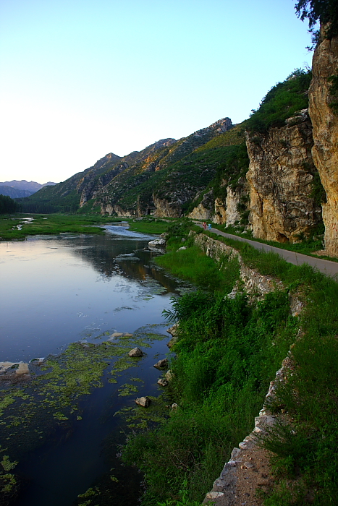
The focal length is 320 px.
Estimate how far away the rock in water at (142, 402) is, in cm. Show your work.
Opposite edges: (134, 402), (150, 402)
Real span ≈ 37.2 cm
Span in pixels = 150 - 134 = 16 px
Depth = focal length · real span / span in pixels = 320 · 37.2 / 16 = 744.0 cm
